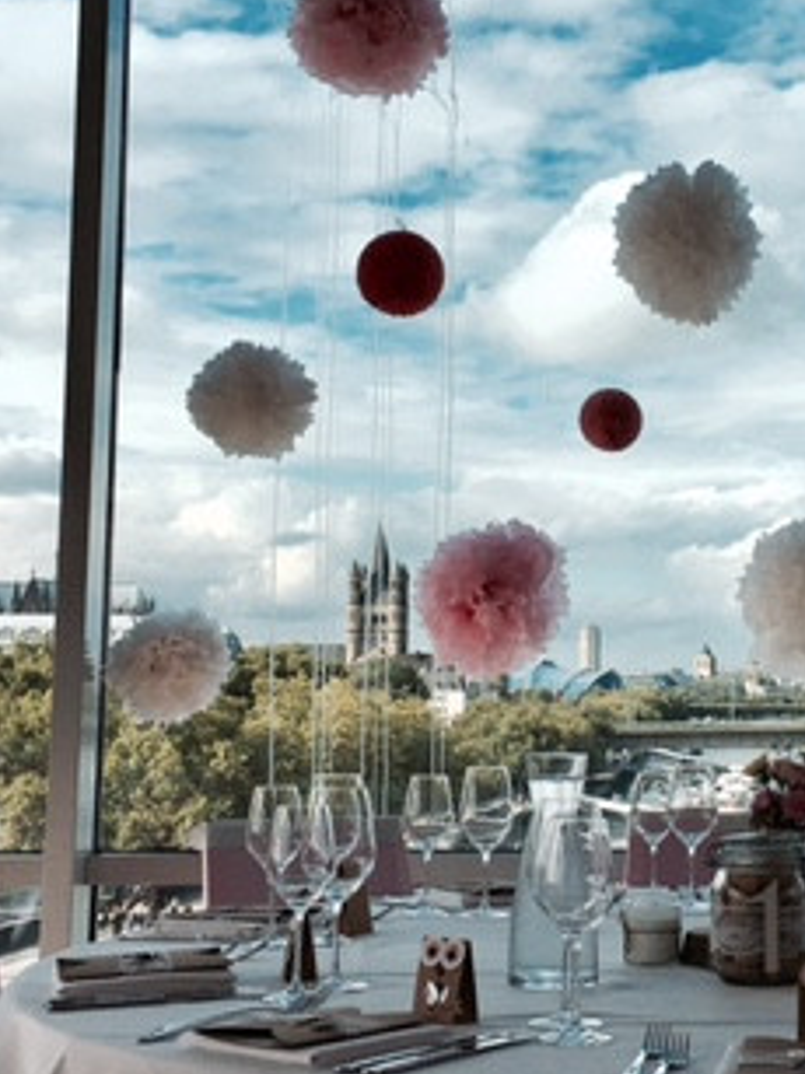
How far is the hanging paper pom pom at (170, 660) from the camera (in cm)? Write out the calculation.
Edge pixels: (107, 668), (232, 668)
True size: about 31.4 cm
Apparent size = 232 - 107 = 125 px
Focal length: about 1930 px
Depth = focal length * true size / apparent size = 1930 * 31.4 / 125 = 484.8 cm
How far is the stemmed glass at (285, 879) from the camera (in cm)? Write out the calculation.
Edge pixels: (270, 783), (292, 1003)
True size: about 30.8 cm
Apparent size = sqrt((292 - 270)^2 + (1003 - 783)^2) = 221 px
Depth = focal length * true size / apparent size = 1930 * 30.8 / 221 = 269.0 cm
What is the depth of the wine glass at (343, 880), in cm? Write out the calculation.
Edge pixels: (328, 772), (339, 983)
True size: about 29.5 cm
Apparent size = sqrt((339 - 328)^2 + (983 - 772)^2) = 211 px
Depth = focal length * true size / apparent size = 1930 * 29.5 / 211 = 269.8 cm
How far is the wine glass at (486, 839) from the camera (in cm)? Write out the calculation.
Edge pixels: (486, 764), (486, 907)
True size: about 24.3 cm
Apparent size = 907 - 764 = 143 px
Depth = focal length * true size / apparent size = 1930 * 24.3 / 143 = 328.0 cm
